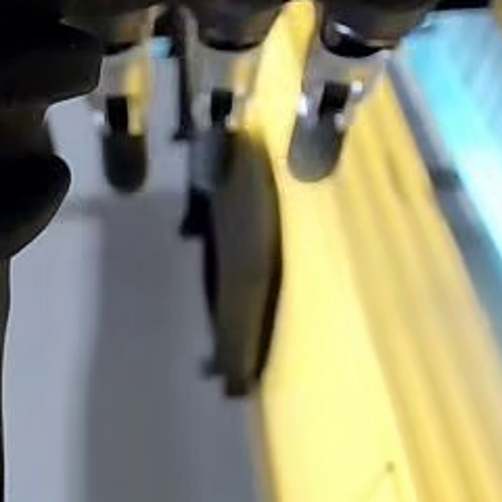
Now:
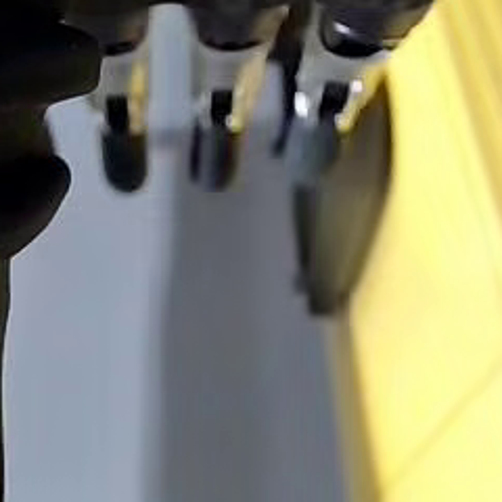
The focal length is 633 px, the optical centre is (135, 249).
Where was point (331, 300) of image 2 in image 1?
[245, 381]
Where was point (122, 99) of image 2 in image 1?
on the gripper
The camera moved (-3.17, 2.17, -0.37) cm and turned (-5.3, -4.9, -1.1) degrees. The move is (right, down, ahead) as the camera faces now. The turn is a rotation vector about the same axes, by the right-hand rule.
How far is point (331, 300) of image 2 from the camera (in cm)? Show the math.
Same point in image 1: (245, 381)
Lens distortion: small
With the camera's turn undone = (245, 381) rotated by (5.3, 4.9, 1.1) degrees = (298, 325)
Disparity in x = 298 - 331 = -33 px
Pixels from centre = 298 - 135 = 163 px
Depth = (focal length * move right - pixels from centre * move ahead) / disparity = (633 * (-3.17) - 163 * (-0.37)) / (-33) = (-2006.61 - (-60.31)) / (-33) = -1946.3 / (-33) = 59.0 cm
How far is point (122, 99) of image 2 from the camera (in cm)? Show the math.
Same point in image 1: it moves with the camera, so can't triangulate
Depth by eye ~ 14.9 cm
